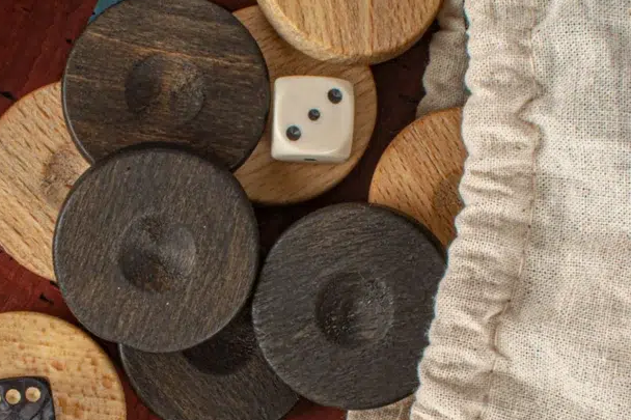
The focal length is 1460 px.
(1) How far is the wooden piece with center dimple at (166, 81) to the dark stained playing piece at (156, 248)?
A) 1.1 in
B) 2.1 in
Solution: A
(2) From where this photo was taken, how far away is the wooden piece with center dimple at (166, 81)?
A) 13.4 in
B) 9.5 in
Solution: B
(3) What is the distance between the camera and pixel (405, 335)?
A) 42.0 in
B) 9.3 in
C) 15.3 in
D) 25.4 in
Solution: B
(4) What's the length of the vector from pixel (352, 367) to the light wood checker at (74, 410)?
A) 1.0 in
B) 1.8 in
C) 5.8 in
D) 3.3 in
Solution: B
(5) Tell me the distance from the camera to the dark stained playing piece at (156, 248).
A) 9.3 in
B) 5.1 in
Solution: A
(6) Depth of the light wood checker at (74, 410) from the viewer?
A) 21.1 in
B) 9.7 in
C) 45.9 in
D) 4.5 in
Solution: B
